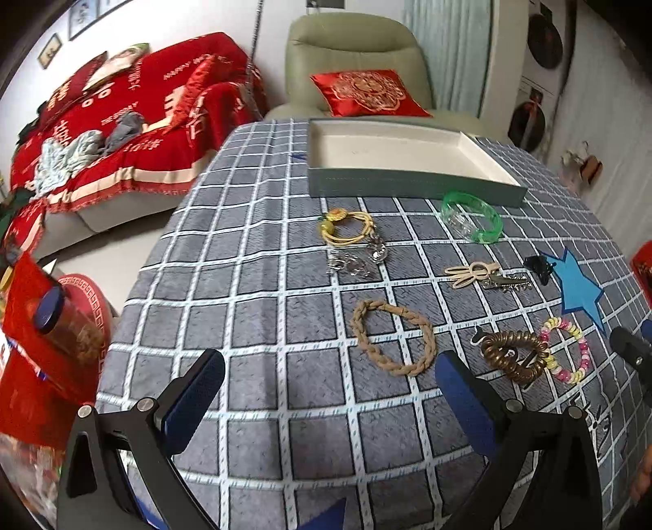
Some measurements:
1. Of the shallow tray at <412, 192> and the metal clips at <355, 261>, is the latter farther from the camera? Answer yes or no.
no
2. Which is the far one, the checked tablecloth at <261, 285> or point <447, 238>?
point <447, 238>
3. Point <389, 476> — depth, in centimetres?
10.3 cm
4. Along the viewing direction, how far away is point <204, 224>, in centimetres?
23.6 cm
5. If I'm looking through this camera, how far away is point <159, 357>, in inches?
5.7 in
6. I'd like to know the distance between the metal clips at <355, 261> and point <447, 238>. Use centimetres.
9.7 cm
